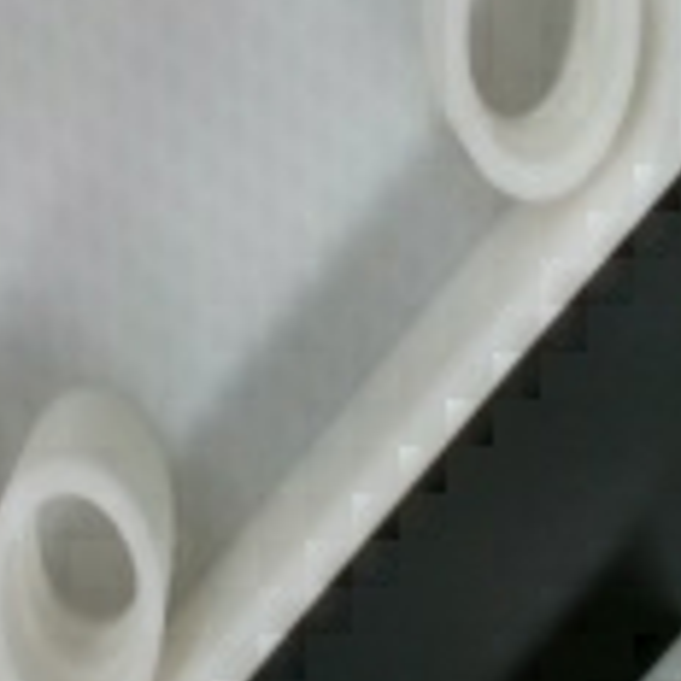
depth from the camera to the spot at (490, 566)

201 mm.

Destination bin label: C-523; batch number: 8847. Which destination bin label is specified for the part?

C-523

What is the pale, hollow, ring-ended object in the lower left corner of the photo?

It appears to be a short, hollow cylindrical post, though its exact purpose is unclear.

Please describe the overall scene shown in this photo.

The photo is a blurry close-up of a pale plastic-looking part with a raised rim running diagonally across the view. Two hollow, round-ended cylinders stand near the rim, one at the upper right and one at the lower left. Beyond the rim, the lower right area is mostly very dark.

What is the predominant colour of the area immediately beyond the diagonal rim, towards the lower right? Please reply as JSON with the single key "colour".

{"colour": "black"}

